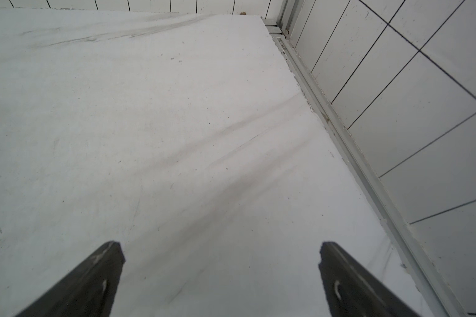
Q: How far ahead of the fingertips, along the approach axis, is the metal rail located at (345, 138)?
A: 8.1 inches.
Q: From the jaws, how far left or right is the metal rail located at (345, 138)?
A: Right: 7.0 inches.
